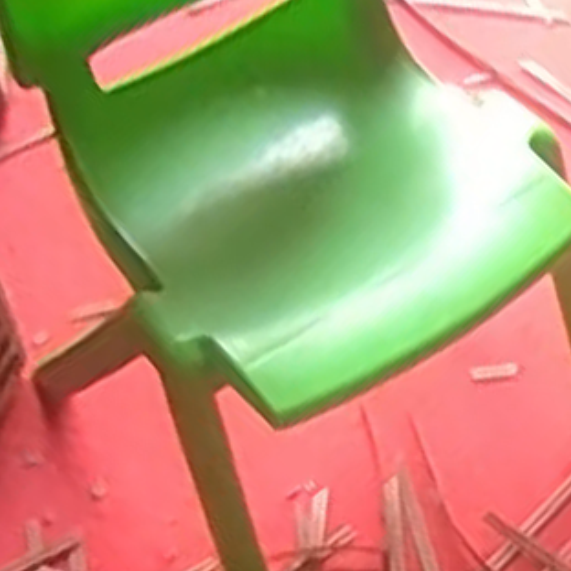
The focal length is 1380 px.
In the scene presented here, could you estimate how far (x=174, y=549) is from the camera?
1.037 metres

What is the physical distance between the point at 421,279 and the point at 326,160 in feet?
0.354

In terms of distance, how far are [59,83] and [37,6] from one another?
0.074m

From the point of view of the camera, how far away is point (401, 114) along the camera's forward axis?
0.983 meters

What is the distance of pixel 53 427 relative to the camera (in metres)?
1.073

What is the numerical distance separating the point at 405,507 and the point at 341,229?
23.2cm

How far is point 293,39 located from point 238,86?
0.053m

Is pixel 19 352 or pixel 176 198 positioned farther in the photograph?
pixel 19 352

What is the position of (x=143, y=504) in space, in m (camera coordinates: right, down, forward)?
(-0.106, 0.164, 1.044)

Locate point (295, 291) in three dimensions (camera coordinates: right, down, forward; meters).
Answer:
(0.007, 0.004, 0.894)

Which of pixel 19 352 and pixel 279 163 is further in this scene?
pixel 19 352

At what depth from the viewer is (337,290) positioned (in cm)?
88.3

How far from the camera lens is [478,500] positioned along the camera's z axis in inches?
40.74

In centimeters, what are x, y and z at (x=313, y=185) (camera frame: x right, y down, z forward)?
(2.0, -6.7, 94.2)

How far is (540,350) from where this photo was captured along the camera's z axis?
111.1 centimetres

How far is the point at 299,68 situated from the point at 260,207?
113 millimetres

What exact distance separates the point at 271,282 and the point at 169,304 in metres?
0.080

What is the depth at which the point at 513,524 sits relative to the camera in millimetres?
1020

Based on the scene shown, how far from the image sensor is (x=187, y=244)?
0.878m

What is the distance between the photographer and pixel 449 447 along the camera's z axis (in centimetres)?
106.9
